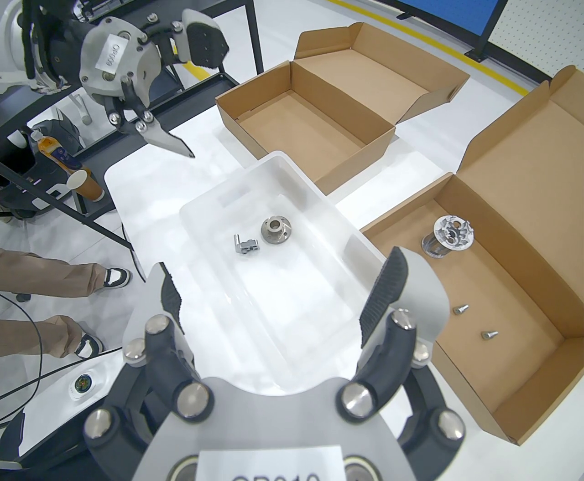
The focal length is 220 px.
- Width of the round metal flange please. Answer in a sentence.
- The round metal flange is roughly 5.4 centimeters across.
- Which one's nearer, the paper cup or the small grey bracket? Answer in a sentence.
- Out of the paper cup and the small grey bracket, closest to the camera is the small grey bracket.
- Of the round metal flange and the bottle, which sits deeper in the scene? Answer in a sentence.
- In this photo, of the round metal flange and the bottle, the more distant one is the bottle.
